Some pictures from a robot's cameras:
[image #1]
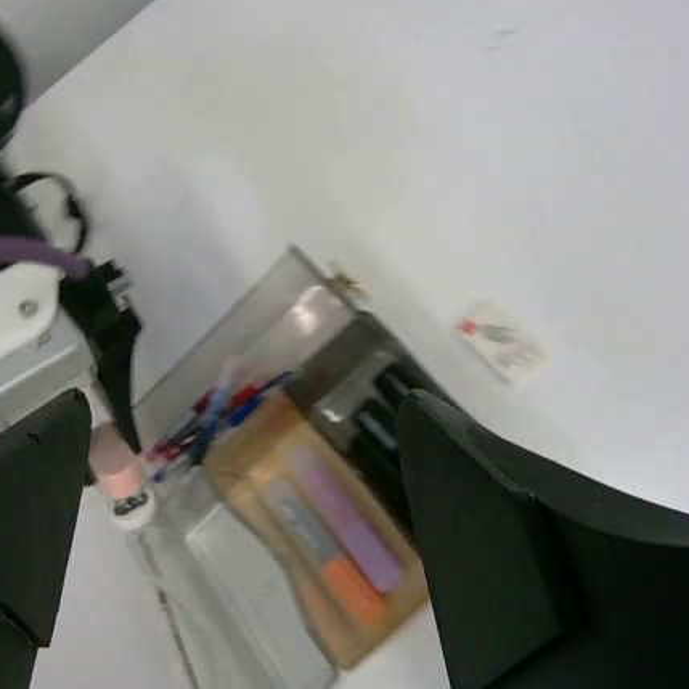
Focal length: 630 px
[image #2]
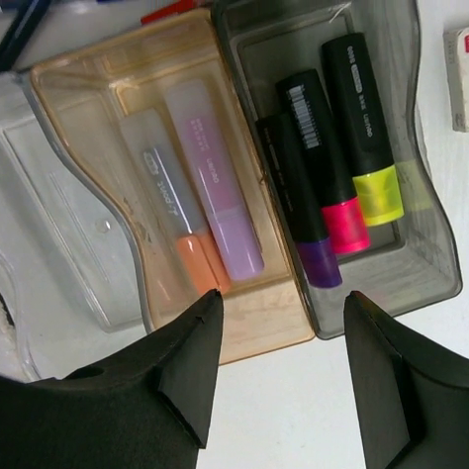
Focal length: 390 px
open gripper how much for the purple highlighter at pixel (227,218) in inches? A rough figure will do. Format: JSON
{"result_in": 1}
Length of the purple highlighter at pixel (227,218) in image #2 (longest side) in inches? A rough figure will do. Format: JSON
{"result_in": 5}
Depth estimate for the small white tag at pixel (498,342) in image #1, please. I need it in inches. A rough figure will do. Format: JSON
{"result_in": 17}
